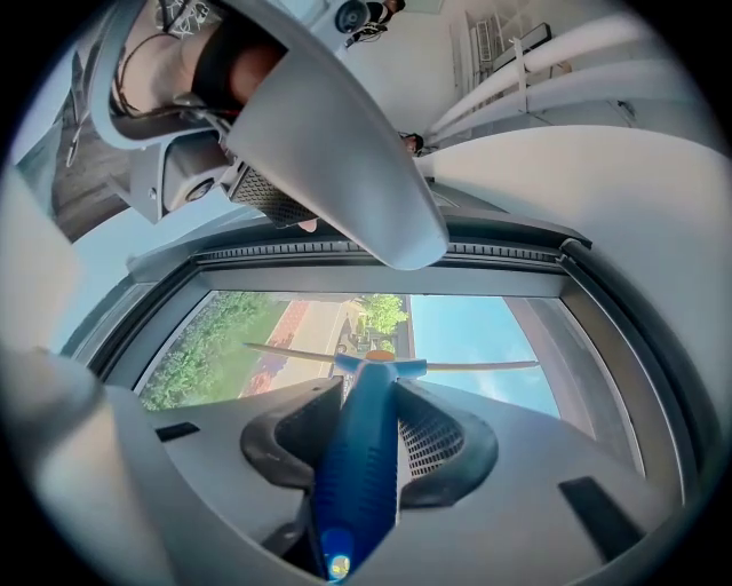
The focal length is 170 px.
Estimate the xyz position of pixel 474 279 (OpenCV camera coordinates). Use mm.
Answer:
(162, -22, 241)

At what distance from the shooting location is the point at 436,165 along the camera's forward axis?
1.349 meters

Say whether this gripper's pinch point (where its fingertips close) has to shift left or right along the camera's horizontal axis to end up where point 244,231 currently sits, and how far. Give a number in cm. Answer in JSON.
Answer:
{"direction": "left", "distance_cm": 22.6}

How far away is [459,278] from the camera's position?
0.243m

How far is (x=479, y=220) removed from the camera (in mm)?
223

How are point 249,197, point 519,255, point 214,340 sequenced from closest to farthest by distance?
point 249,197 → point 519,255 → point 214,340

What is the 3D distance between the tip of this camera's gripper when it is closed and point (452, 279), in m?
0.208

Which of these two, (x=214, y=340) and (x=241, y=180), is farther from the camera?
(x=214, y=340)

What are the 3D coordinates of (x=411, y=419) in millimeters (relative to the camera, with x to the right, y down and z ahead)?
(24, 71, 84)

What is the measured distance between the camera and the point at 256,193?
8.4 cm

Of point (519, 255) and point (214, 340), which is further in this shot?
point (214, 340)

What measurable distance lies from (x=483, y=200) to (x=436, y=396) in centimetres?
90.1

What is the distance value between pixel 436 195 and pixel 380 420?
1.560 meters

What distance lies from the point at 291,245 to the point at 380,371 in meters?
0.233

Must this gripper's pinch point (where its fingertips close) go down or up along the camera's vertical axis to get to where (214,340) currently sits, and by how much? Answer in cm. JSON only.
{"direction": "down", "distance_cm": 93.7}

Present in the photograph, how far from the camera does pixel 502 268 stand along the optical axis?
0.740ft

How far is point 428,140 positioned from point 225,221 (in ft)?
9.533

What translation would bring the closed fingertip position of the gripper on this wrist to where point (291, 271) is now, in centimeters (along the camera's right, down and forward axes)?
(-12.1, -9.0, 16.3)

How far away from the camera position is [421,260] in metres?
0.067

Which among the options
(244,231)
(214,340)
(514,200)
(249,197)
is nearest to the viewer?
(249,197)

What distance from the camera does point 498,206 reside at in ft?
1.806

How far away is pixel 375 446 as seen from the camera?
0.066 m

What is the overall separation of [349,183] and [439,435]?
0.340ft

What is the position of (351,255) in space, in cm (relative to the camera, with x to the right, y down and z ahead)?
(-2.5, -5.6, 24.9)

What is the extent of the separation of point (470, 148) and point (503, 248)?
0.900 metres

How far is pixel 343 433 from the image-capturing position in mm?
74

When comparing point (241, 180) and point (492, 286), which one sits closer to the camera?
point (241, 180)
